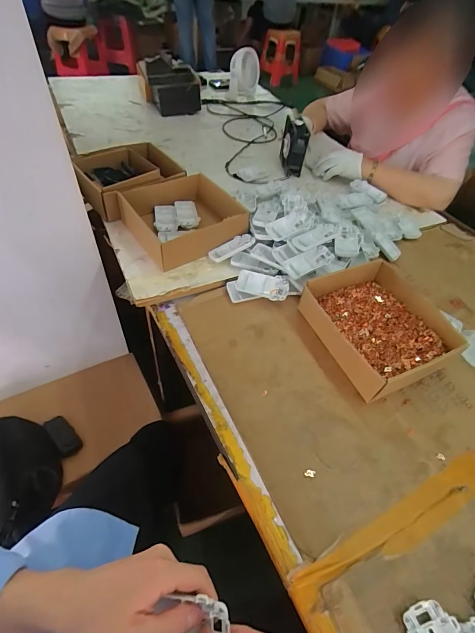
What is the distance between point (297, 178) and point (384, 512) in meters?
0.795

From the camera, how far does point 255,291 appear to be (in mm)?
615

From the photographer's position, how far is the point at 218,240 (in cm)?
65.5

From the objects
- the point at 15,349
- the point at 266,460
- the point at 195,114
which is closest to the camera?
the point at 266,460

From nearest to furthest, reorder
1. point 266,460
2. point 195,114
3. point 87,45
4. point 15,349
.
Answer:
point 266,460, point 15,349, point 195,114, point 87,45

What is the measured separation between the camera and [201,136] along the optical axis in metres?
0.987

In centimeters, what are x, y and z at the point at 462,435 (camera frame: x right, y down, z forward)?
(32.7, 17.4, 48.4)

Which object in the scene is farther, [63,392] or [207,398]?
[63,392]

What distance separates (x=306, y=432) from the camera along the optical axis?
0.475 m

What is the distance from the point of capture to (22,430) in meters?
0.789

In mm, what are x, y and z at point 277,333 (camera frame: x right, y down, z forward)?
(70, 30, 583)

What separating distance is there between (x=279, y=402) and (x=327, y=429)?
0.077 meters

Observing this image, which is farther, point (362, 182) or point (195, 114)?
point (195, 114)

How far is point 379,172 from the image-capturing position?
2.836 ft

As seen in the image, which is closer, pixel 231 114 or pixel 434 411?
pixel 434 411

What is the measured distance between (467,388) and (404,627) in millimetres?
340

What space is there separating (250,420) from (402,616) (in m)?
0.261

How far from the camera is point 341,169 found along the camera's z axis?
868 mm

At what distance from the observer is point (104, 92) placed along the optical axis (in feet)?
3.380

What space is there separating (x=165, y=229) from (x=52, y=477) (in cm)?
61.7

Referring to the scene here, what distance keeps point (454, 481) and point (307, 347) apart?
269 mm

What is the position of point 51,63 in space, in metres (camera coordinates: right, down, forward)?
(-1.182, -1.607, 2.112)

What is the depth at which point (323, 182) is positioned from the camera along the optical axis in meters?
0.905
